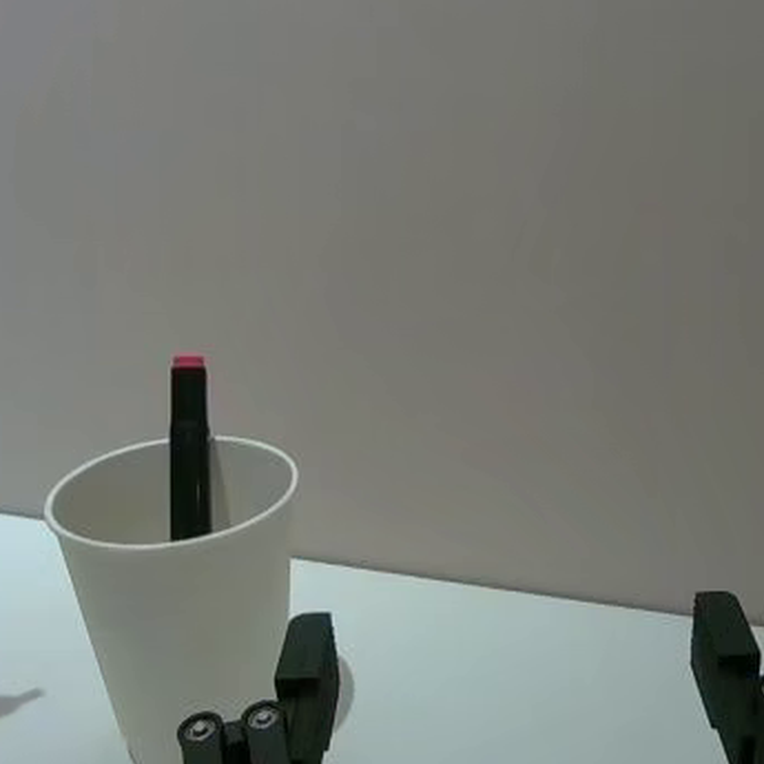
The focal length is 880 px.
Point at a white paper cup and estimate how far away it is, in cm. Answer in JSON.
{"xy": [184, 616], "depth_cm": 29.7}
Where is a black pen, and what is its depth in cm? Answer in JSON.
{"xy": [191, 488], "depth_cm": 34.9}
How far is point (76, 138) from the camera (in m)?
0.437
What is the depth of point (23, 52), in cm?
42.7
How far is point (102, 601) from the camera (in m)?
0.294
